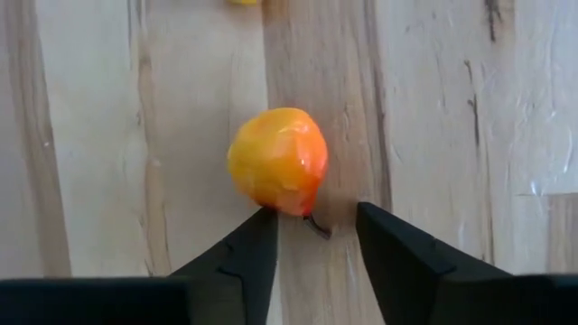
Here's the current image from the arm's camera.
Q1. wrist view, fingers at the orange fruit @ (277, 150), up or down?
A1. up

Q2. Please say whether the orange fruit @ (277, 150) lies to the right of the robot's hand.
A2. no

